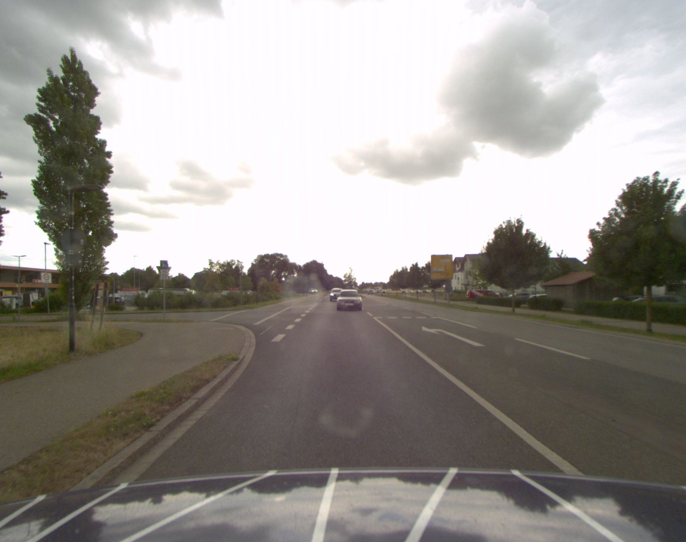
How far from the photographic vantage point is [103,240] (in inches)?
798

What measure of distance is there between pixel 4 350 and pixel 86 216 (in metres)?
11.0

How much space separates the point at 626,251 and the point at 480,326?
6897 mm

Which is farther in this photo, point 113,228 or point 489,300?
point 489,300

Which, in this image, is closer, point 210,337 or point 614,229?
point 210,337

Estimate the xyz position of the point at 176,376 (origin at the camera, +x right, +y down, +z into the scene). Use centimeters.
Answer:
(-327, 207, 670)

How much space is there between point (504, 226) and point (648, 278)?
42.8 ft

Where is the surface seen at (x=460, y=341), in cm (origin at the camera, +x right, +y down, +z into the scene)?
(341, 207, 1016)

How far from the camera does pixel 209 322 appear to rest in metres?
18.6

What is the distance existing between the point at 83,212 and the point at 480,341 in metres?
21.3

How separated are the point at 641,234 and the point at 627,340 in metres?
6.04

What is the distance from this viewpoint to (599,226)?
1644cm

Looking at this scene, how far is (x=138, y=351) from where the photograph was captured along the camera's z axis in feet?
31.6

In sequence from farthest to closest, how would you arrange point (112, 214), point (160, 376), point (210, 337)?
point (112, 214) > point (210, 337) > point (160, 376)

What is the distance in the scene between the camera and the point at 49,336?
13.6 meters

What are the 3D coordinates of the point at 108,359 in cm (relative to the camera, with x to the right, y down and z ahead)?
(-590, 223, 855)

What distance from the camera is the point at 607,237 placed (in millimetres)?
15568

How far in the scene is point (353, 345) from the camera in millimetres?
9934

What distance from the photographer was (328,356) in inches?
334

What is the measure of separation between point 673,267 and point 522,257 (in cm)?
1168

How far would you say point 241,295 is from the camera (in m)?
34.8

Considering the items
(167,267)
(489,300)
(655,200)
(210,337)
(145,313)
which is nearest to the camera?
(210,337)

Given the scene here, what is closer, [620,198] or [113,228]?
[620,198]
